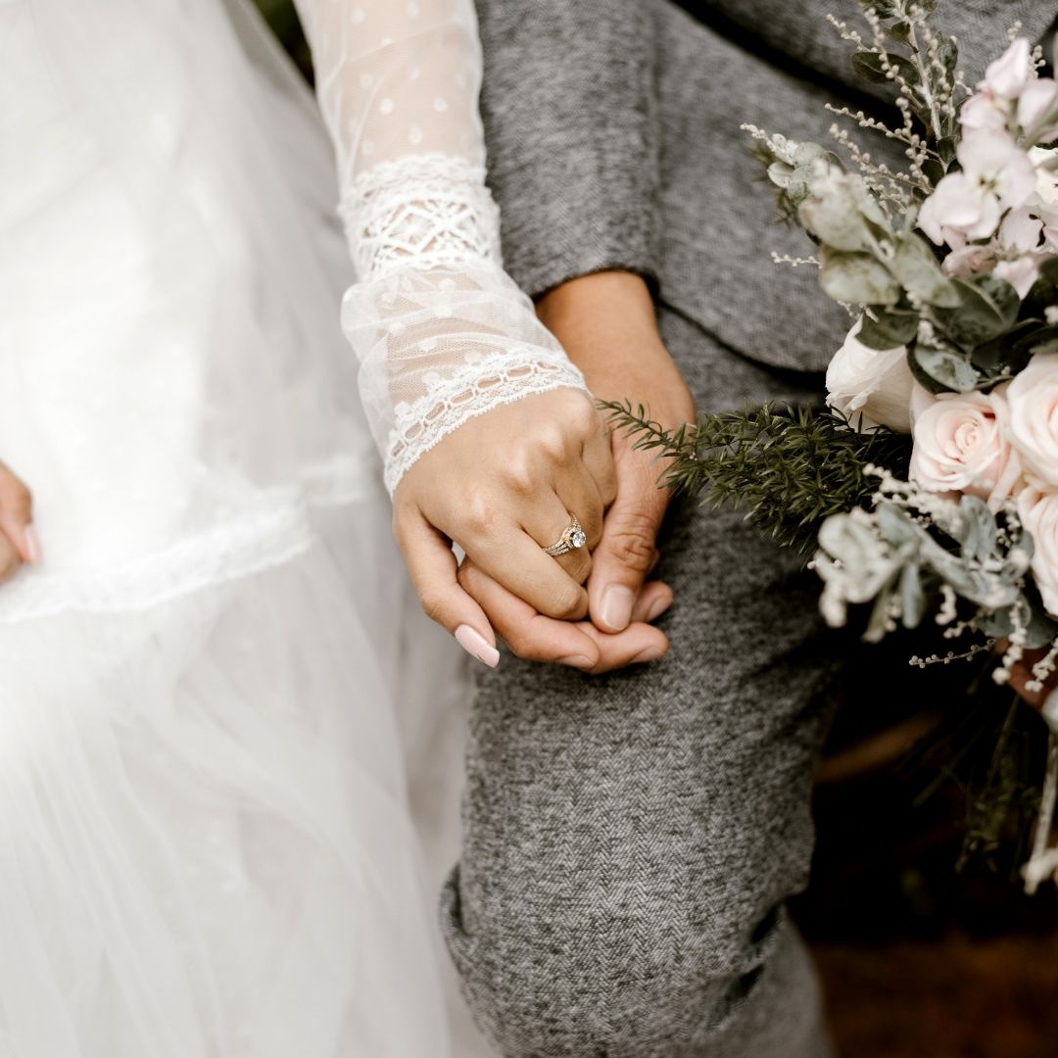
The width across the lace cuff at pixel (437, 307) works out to 2.9 in.
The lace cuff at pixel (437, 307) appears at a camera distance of 24.7 in.
